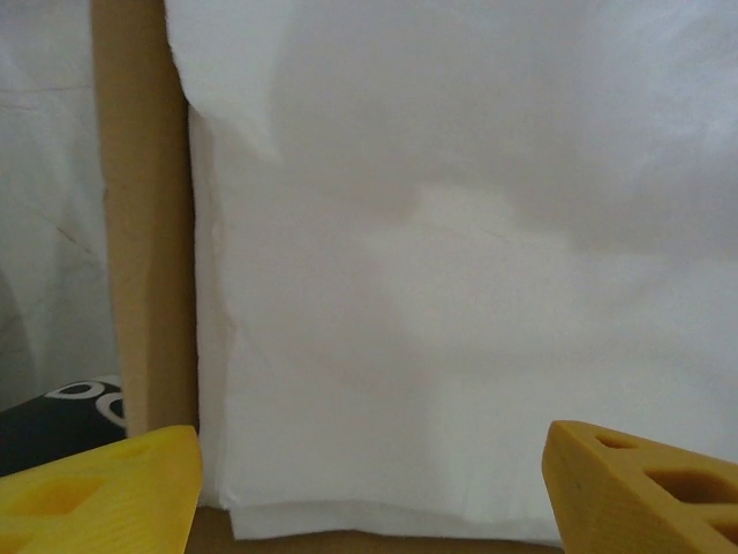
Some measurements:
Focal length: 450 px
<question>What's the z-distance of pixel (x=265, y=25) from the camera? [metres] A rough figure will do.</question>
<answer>0.12</answer>
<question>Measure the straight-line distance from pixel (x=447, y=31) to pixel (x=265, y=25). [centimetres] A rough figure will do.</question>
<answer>5</answer>
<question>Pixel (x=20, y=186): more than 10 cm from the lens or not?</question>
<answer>yes</answer>
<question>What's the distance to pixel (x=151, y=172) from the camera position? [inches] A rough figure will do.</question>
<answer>5</answer>
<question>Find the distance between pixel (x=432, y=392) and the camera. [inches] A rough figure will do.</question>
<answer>6</answer>
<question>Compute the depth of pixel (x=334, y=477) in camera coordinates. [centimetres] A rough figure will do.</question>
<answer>15</answer>
